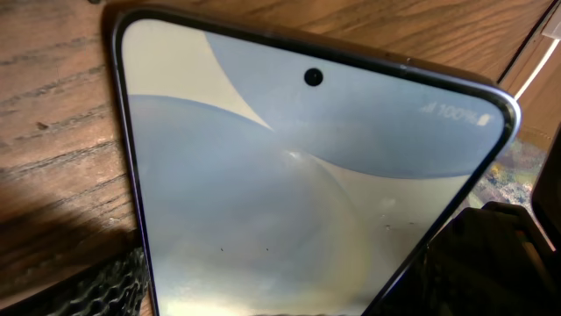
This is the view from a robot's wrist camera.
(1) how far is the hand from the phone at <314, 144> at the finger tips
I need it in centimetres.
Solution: 4.9
